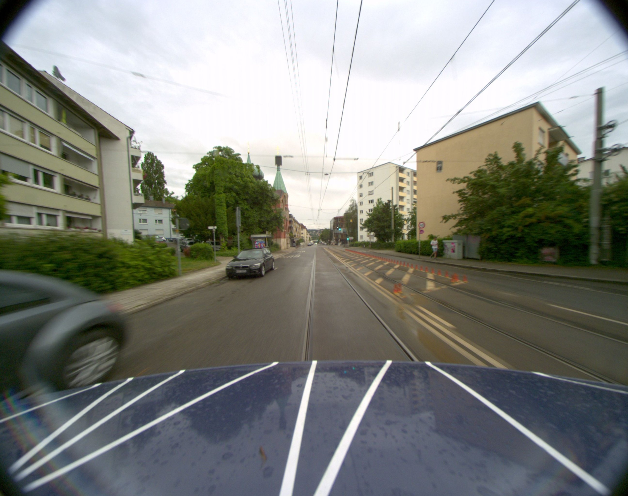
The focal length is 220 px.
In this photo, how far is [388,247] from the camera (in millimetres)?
39020

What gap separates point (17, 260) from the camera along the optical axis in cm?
514

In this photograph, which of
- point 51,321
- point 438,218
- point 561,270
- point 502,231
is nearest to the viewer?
point 51,321

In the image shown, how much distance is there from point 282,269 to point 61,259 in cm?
976

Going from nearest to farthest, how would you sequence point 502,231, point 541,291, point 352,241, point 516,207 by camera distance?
point 541,291 → point 502,231 → point 516,207 → point 352,241

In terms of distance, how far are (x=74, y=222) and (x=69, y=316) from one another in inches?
1028

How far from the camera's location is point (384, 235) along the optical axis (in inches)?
1563

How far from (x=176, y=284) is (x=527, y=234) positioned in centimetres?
1942

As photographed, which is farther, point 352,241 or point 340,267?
point 352,241

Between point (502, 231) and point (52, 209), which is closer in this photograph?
point (502, 231)

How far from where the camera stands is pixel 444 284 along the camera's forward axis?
28.1ft

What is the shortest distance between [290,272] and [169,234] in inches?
2431

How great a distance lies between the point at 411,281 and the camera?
927cm

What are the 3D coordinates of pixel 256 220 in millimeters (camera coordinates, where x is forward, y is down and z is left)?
(32669, -4362, 8676)

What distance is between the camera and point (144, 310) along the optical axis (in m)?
5.92

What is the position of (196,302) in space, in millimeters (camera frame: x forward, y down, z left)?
(6956, 1633, 3738)

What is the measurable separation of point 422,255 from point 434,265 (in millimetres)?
7840

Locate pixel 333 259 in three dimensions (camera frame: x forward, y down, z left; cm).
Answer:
(1976, 80, -159)

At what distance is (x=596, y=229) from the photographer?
11.6 m

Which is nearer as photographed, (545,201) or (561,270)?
(561,270)

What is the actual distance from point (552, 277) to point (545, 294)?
4.81 m

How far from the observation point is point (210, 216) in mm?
25154

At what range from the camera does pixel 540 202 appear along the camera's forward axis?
14.4 meters
